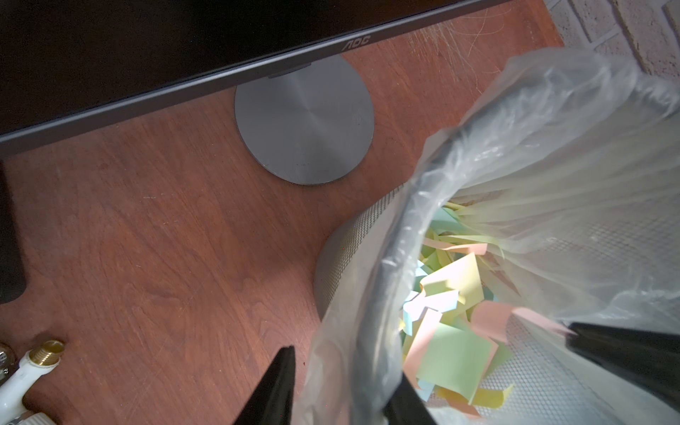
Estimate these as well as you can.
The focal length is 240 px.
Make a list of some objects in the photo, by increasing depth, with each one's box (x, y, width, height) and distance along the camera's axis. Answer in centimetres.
black computer monitor: [0, 0, 504, 184]; 11.7 cm
blue sticky note: [414, 379, 21, 23]; 20.5 cm
green sticky note: [416, 323, 77, 77]; 20.7 cm
yellow sticky note: [420, 253, 64, 64]; 22.0 cm

